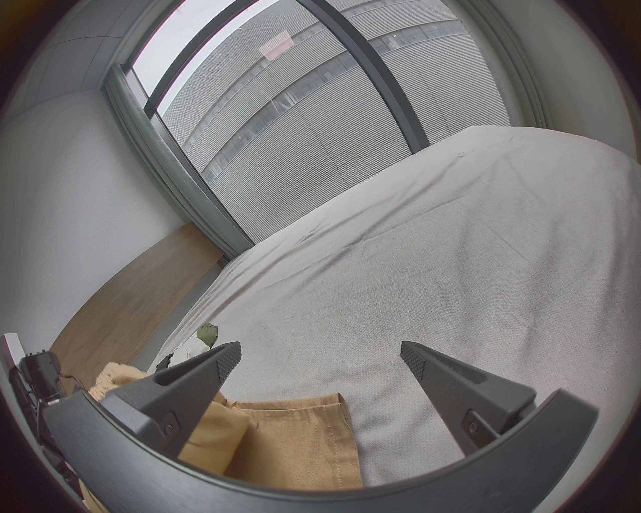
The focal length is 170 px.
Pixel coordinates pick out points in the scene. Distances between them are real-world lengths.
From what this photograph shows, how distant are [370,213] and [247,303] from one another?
1.425 ft

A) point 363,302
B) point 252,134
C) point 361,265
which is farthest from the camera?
point 252,134

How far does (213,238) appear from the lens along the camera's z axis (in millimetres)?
1243

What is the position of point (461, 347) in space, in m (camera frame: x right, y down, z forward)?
(0.128, 0.081, 0.117)

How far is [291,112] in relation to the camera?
874 millimetres

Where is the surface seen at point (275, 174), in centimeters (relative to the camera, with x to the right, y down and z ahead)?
(-29.8, -56.3, 108.8)

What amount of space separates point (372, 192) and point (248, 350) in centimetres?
63.4

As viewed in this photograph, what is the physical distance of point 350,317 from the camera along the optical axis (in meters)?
0.233

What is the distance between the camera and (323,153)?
98.6 centimetres

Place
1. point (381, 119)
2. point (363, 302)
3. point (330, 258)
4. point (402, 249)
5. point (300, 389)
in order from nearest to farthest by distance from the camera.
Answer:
1. point (300, 389)
2. point (363, 302)
3. point (402, 249)
4. point (330, 258)
5. point (381, 119)

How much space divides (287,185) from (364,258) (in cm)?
98.0

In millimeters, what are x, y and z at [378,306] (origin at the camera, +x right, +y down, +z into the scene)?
(78, 65, 218)

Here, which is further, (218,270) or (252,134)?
(218,270)

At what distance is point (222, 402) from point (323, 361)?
16.9 cm

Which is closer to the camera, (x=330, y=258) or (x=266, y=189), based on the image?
(x=330, y=258)

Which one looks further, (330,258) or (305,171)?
(305,171)

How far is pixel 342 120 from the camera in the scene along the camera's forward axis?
2.854 ft

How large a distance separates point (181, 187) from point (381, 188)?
132.7 cm

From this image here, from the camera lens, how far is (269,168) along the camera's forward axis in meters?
1.073

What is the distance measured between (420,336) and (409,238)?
0.599 feet

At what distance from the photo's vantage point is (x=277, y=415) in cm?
15.1

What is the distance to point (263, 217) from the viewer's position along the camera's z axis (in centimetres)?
125.3

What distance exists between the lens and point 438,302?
0.551ft
